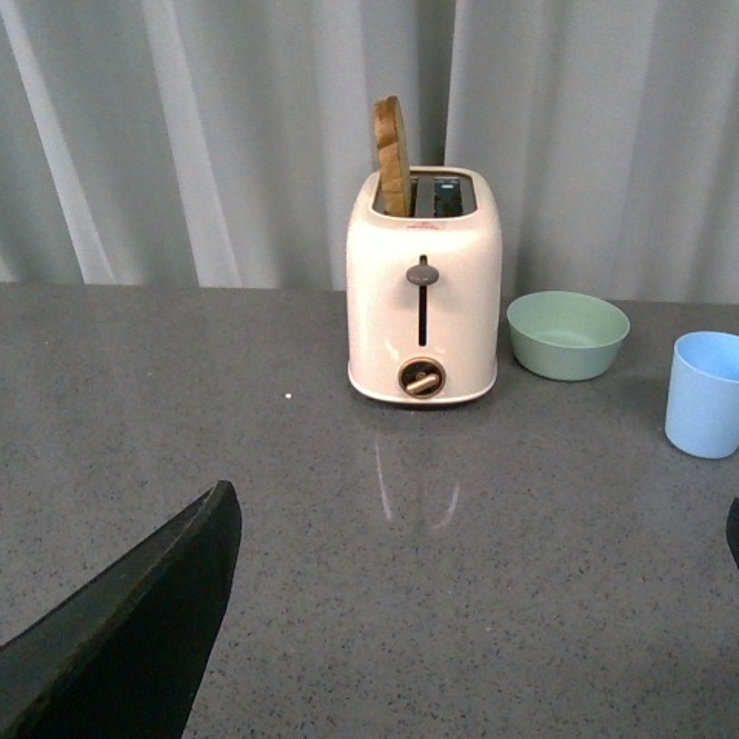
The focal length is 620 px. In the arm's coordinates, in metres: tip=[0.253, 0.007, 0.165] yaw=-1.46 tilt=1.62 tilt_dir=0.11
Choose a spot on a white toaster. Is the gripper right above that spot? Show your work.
White toaster: at (422, 273)
Going straight down, the gripper lands: below the picture
Offset right in the picture ≈ -0.008 m
Offset up in the picture ≈ 0.353 m
Picture right, in the arm's axes = (cos(yaw), sin(yaw)) = (cos(-1.46), sin(-1.46)) = (0.111, -0.994)
Picture up, in the arm's axes = (-sin(yaw), cos(yaw)) = (0.994, 0.111)
Move = offset right × picture right + offset up × picture up = -0.008 × (0.111, -0.994) + 0.353 × (0.994, 0.111) = (0.350, 0.047) m
Goal = tip + move = (0.253, 0.007) + (0.350, 0.047) = (0.603, 0.054) m
Distance to move = √(0.350² + 0.047²) = 0.353 m
Lined up (within 0.02 m)? 0.353 ≥ 0.02, so no
